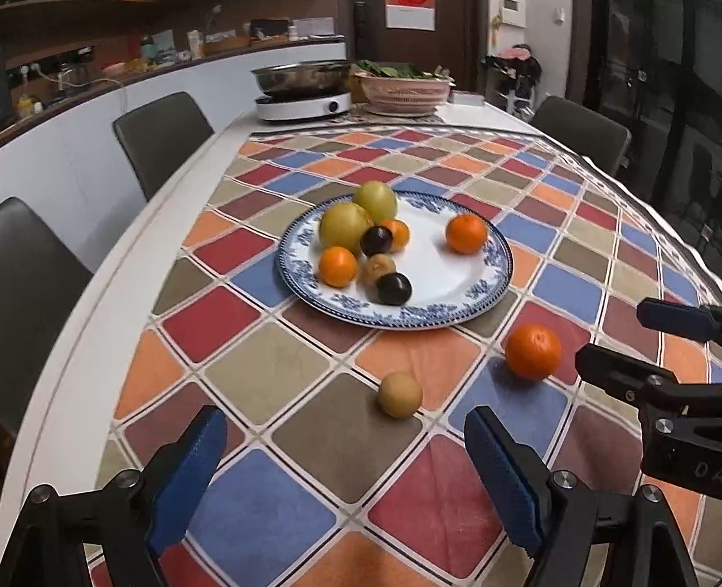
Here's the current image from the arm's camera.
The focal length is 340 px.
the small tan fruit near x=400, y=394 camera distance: 18.4cm
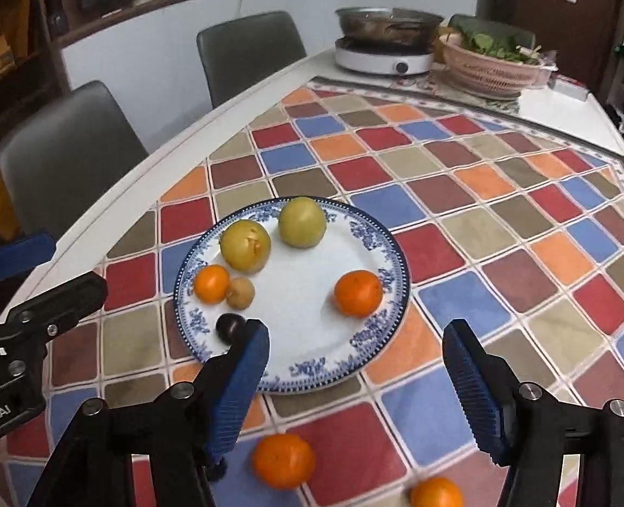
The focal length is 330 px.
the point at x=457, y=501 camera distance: 15.1cm
